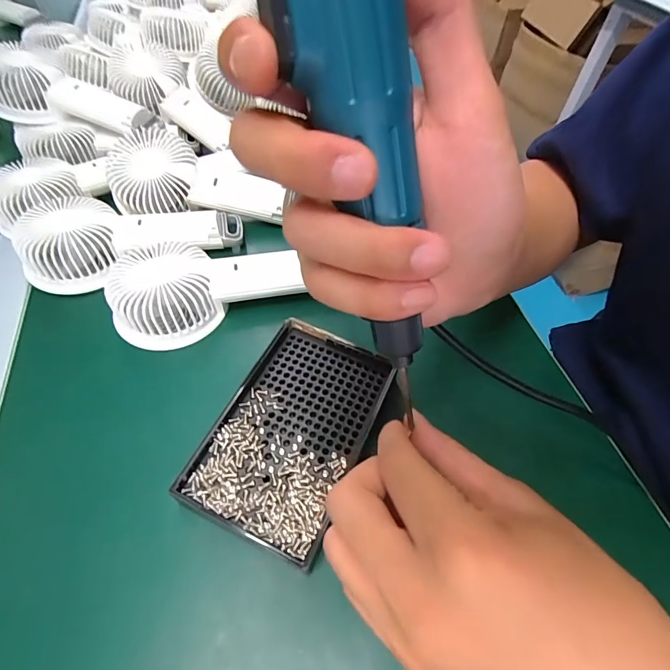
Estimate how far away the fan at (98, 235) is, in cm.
33.2
